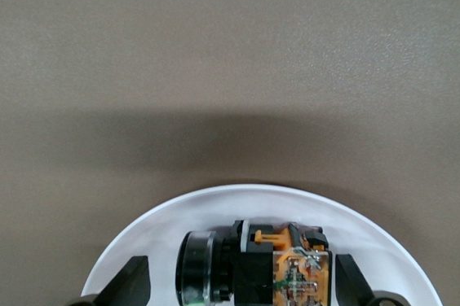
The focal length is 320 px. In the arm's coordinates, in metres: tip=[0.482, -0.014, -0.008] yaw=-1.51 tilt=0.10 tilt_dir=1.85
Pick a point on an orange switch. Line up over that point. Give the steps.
Orange switch: pixel (255, 273)
Where the gripper would land: (242, 260)
Gap right in the image ≈ 0.011 m
Gap up in the image ≈ 0.009 m, after correcting for the viewing angle (in raw pixels, the point is below the landing spot)
Image right, in the arm's axes = (cos(yaw), sin(yaw)) = (cos(-1.51), sin(-1.51)) = (0.061, -0.998)
Image up, in the arm's axes = (-sin(yaw), cos(yaw)) = (0.998, 0.061)
Move = gap right · image right + gap up · image up = 0.011 · (0.061, -0.998) + 0.009 · (0.998, 0.061) = (0.010, -0.010) m
New position = tip + move = (0.482, -0.014) + (0.010, -0.010) = (0.492, -0.024) m
Distance to move = √(0.010² + (-0.010)²) = 0.014 m
Lined up already (within 0.02 m)? 0.014 < 0.02, so yes
